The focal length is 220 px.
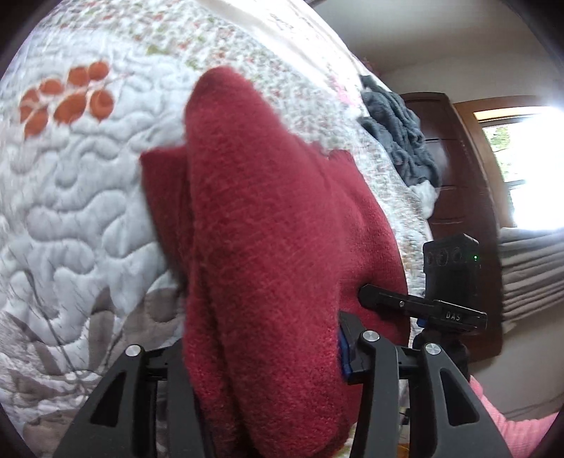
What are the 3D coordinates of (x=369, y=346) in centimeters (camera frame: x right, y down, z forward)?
(3.0, 3.7, 6.3)

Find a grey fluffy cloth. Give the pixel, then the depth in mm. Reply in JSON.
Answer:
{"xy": [398, 130], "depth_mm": 648}

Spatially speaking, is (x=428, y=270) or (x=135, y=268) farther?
(x=428, y=270)

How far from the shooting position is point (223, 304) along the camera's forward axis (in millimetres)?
51

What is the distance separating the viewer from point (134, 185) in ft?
0.319

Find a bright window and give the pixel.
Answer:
[521, 148]

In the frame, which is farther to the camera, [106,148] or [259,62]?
[259,62]

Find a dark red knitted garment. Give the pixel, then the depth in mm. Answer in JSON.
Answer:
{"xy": [267, 225], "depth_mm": 55}

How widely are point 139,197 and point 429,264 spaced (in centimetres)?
27.1

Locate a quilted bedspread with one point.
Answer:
(71,197)

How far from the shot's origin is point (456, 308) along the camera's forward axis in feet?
0.363

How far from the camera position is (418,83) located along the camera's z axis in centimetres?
110.5

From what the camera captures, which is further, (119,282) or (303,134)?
(303,134)

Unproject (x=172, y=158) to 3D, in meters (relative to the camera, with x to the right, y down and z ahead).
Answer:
(-0.055, -0.041, 0.094)

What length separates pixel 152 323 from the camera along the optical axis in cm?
8.9

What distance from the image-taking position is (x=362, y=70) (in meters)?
0.746

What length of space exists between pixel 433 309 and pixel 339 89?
518mm

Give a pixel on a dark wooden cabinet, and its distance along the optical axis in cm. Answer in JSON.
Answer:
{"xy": [454, 175], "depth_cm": 89.7}

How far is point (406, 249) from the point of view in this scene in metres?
0.576

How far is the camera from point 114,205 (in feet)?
0.286

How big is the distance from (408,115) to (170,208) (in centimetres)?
101.2

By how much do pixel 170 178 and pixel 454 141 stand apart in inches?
59.52
